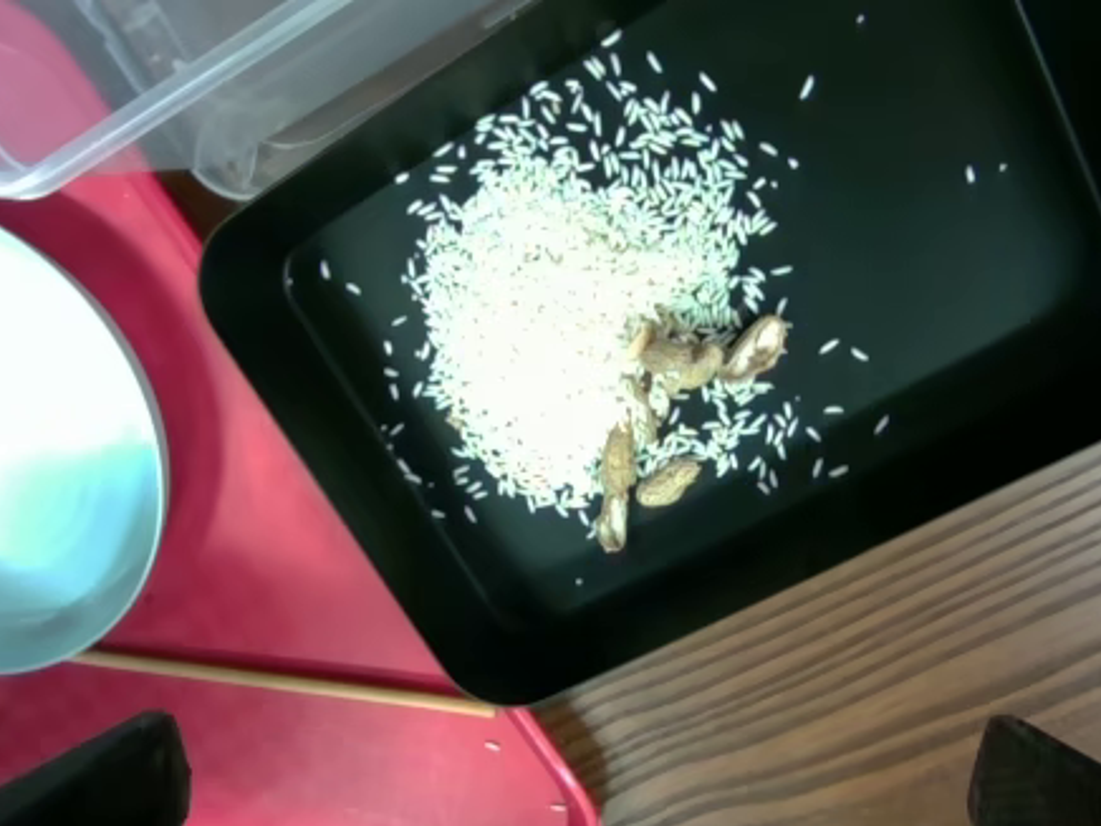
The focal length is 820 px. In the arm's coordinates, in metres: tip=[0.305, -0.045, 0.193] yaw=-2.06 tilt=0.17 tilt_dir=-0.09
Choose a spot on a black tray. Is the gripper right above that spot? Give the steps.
Black tray: at (1036, 289)
Where the gripper would land: (619, 401)
Offset right in the picture ≈ 0.135 m
Offset up in the picture ≈ 0.040 m
Picture right, in the arm's axes = (cos(yaw), sin(yaw)) = (cos(-2.06), sin(-2.06)) = (-0.470, -0.883)
Picture up, in the arm's axes = (-sin(yaw), cos(yaw)) = (0.883, -0.470)
Move = offset right * picture right + offset up * picture up = 0.135 * (-0.470, -0.883) + 0.040 * (0.883, -0.470) = (-0.028, -0.138) m
Goal = tip + move = (0.305, -0.045) + (-0.028, -0.138) = (0.277, -0.183) m
Length of the move = sqrt((-0.028)^2 + (-0.138)^2) = 0.141 m
Lined up (within 0.02 m)? 0.141 >= 0.02, so no
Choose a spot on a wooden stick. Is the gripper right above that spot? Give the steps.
Wooden stick: at (112, 660)
Where the gripper would land: (619, 401)
Offset right in the picture ≈ -0.211 m
Offset up in the picture ≈ -0.117 m
Picture right, in the arm's axes = (cos(yaw), sin(yaw)) = (cos(-2.06), sin(-2.06)) = (-0.470, -0.883)
Picture up, in the arm's axes = (-sin(yaw), cos(yaw)) = (0.883, -0.470)
Move = offset right * picture right + offset up * picture up = -0.211 * (-0.470, -0.883) + (-0.117) * (0.883, -0.470) = (-0.004, 0.241) m
Goal = tip + move = (0.305, -0.045) + (-0.004, 0.241) = (0.301, 0.196) m
Length of the move = sqrt((-0.004)^2 + 0.241^2) = 0.241 m
Lined up (within 0.02 m)? 0.241 >= 0.02, so no
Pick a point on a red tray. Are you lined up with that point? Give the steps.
Red tray: at (369, 807)
Where the gripper would land: (619, 401)
Offset right in the picture ≈ -0.105 m
Offset up in the picture ≈ -0.183 m
Picture right, in the arm's axes = (cos(yaw), sin(yaw)) = (cos(-2.06), sin(-2.06)) = (-0.470, -0.883)
Picture up, in the arm's axes = (-sin(yaw), cos(yaw)) = (0.883, -0.470)
Move = offset right * picture right + offset up * picture up = -0.105 * (-0.470, -0.883) + (-0.183) * (0.883, -0.470) = (-0.112, 0.179) m
Goal = tip + move = (0.305, -0.045) + (-0.112, 0.179) = (0.193, 0.134) m
Length of the move = sqrt((-0.112)^2 + 0.179^2) = 0.211 m
Lined up (within 0.02 m)? 0.211 >= 0.02, so no
